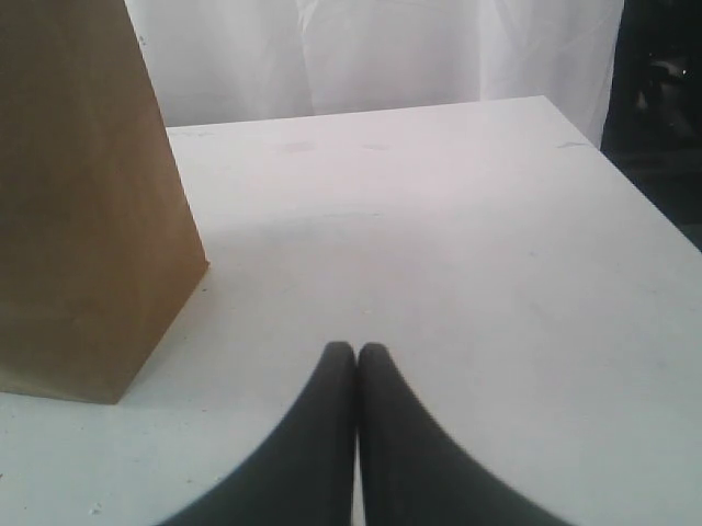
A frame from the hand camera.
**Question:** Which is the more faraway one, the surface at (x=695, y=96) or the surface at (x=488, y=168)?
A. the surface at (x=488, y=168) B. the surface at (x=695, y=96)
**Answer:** B

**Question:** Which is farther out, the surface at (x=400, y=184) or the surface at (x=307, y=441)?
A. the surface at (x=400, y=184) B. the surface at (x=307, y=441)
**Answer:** A

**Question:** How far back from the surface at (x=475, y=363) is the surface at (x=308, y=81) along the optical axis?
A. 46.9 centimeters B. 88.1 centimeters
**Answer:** A

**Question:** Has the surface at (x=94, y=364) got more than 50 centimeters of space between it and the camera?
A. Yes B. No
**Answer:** B

